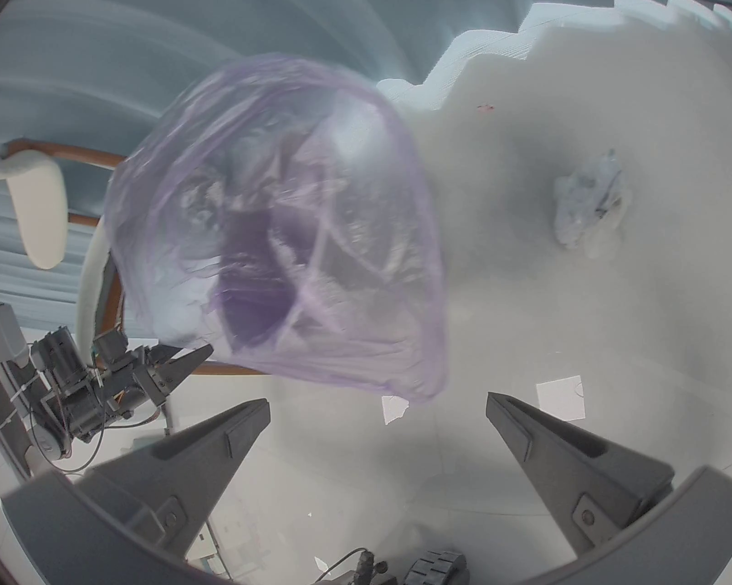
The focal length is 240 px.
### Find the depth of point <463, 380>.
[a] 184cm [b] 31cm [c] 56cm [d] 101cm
[b]

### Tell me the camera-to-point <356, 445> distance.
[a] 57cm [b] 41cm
[b]

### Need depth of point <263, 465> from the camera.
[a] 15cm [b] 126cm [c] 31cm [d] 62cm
[d]

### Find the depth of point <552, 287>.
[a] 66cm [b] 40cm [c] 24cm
[c]

